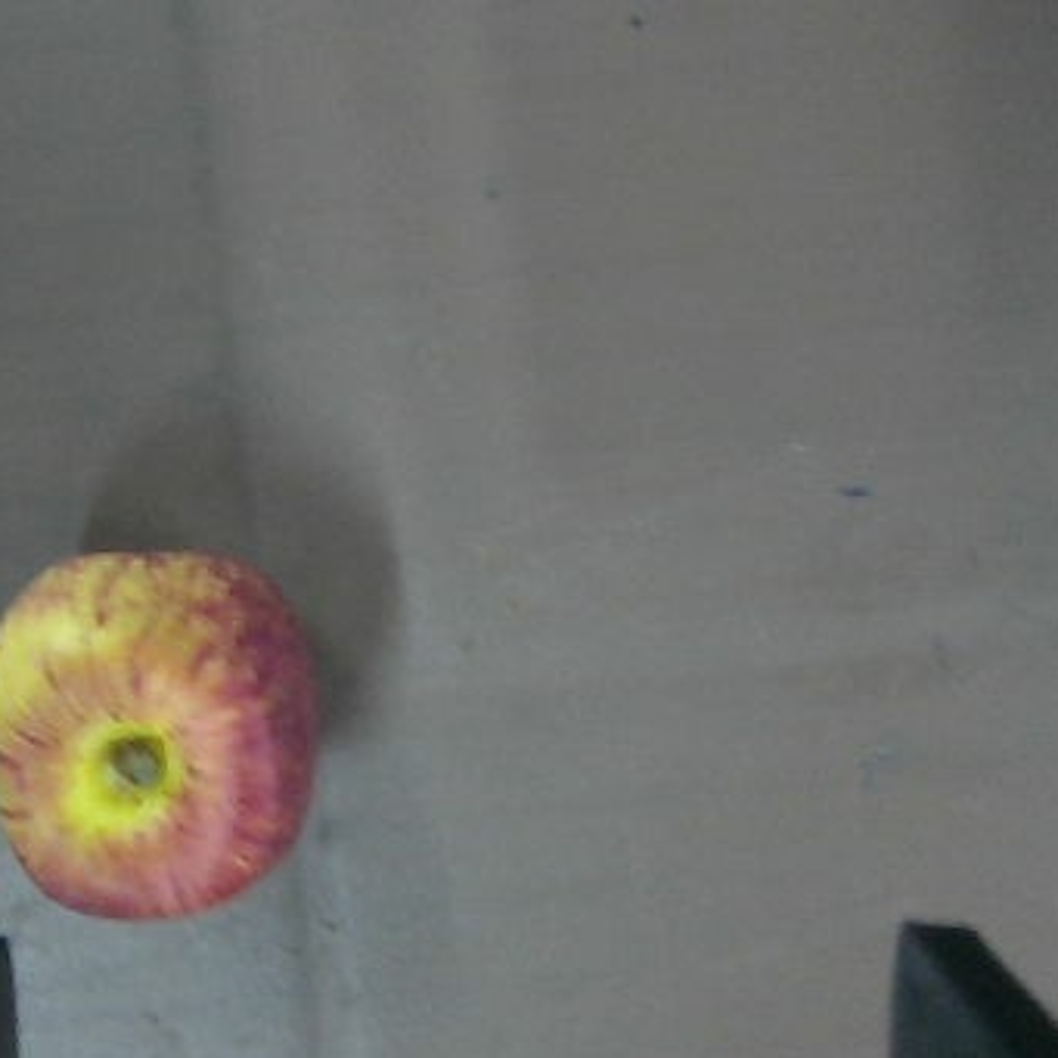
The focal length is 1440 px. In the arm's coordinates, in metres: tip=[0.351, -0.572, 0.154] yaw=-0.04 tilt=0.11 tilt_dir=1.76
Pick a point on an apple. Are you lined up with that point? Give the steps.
Apple: pixel (153, 730)
Spot straight below the gripper: (414, 703)
Gap right in the picture ≈ -0.046 m
Gap up in the picture ≈ 0.009 m
Picture right, in the arm's axes = (cos(yaw), sin(yaw)) = (cos(-0.04), sin(-0.04)) = (0.999, -0.040)
Picture up, in the arm's axes = (-sin(yaw), cos(yaw)) = (0.040, 0.999)
Move = gap right × picture right + gap up × picture up = -0.046 × (0.999, -0.040) + 0.009 × (0.040, 0.999) = (-0.046, 0.011) m
Goal = tip + move = (0.351, -0.572) + (-0.046, 0.011) = (0.305, -0.561) m
Length of the move = √((-0.046)² + 0.011²) = 0.047 m
Lined up (within 0.02 m)? 0.047 ≥ 0.02, so no
